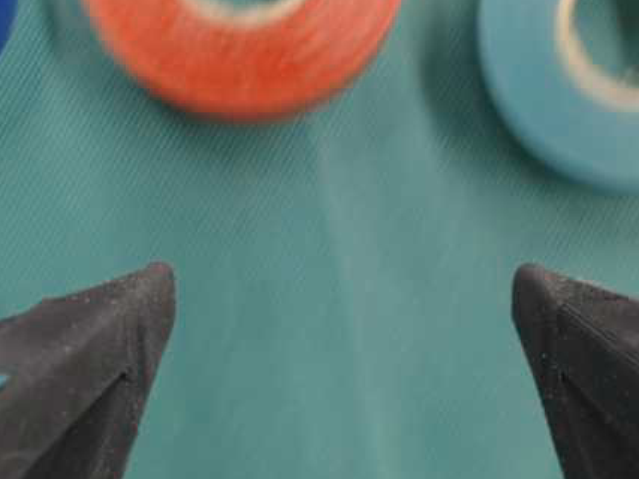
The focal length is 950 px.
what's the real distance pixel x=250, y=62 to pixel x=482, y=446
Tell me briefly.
I get 0.104 m.
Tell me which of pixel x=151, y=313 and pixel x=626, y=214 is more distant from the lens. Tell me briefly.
Pixel x=626, y=214 sits farther back.
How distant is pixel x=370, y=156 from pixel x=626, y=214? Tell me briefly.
It comes to 0.063 m.
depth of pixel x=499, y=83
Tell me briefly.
Its depth is about 0.212 m.
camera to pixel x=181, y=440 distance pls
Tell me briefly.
0.223 m from the camera.
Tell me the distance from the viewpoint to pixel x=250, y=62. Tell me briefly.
Roughly 0.211 m.
